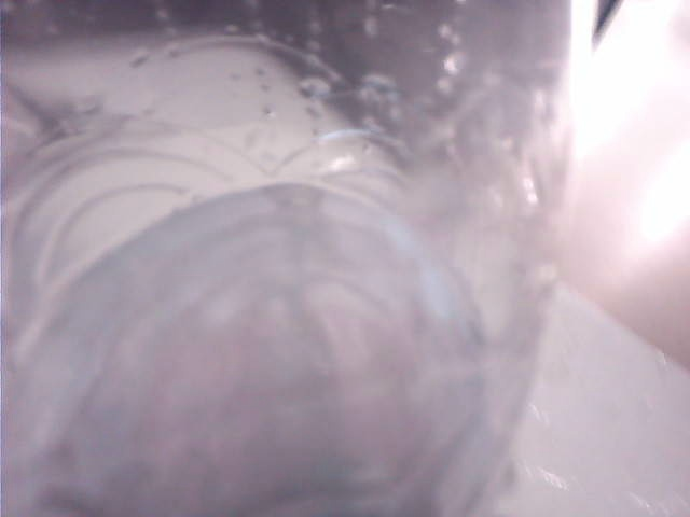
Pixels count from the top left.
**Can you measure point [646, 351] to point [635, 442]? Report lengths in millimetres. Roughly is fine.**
Close to 81 millimeters.

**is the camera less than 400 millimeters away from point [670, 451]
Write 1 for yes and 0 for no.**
1

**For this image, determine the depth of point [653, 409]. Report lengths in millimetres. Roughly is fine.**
About 300 millimeters.

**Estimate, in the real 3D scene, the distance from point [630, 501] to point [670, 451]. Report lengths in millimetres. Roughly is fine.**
Straight line: 50 millimeters.

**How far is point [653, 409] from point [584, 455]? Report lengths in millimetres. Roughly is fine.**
Best guess: 70 millimeters.

